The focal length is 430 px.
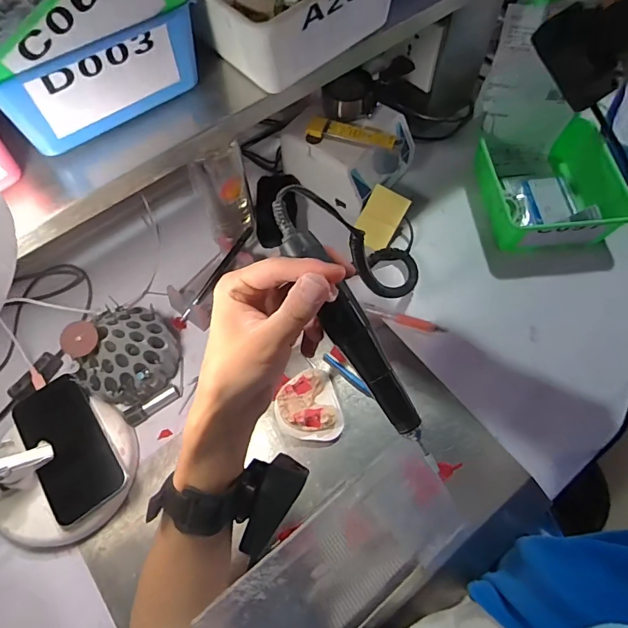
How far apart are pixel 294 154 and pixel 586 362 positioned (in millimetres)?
428

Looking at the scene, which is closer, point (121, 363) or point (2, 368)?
point (121, 363)

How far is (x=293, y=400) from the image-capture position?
0.45m

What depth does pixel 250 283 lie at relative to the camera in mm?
267

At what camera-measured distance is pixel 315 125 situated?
0.54 metres

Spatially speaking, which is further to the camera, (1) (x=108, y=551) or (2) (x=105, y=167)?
(1) (x=108, y=551)

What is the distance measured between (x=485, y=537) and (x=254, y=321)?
350 millimetres

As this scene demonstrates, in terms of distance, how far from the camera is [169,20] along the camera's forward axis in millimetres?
289

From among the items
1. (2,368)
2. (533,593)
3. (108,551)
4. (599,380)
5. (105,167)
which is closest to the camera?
(533,593)

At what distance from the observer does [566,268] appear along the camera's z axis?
53.4 cm

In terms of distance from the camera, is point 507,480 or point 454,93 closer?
point 507,480

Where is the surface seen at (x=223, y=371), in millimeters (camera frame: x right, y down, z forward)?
(-55, 35, 259)

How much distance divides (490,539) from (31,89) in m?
0.54

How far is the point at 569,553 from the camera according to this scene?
0.29 metres

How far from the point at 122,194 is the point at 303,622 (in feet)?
1.21

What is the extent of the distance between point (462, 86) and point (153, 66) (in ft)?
1.62

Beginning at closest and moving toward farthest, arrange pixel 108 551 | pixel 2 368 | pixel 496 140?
pixel 108 551 < pixel 2 368 < pixel 496 140

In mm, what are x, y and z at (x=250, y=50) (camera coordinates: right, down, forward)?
(-47, -194, 314)

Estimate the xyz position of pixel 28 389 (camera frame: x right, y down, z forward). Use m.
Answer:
(-0.315, 0.083, 0.469)

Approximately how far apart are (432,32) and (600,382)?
0.46m

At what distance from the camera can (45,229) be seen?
0.30m

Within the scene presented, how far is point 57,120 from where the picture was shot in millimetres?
292

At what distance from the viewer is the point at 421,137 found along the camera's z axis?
25.22 inches
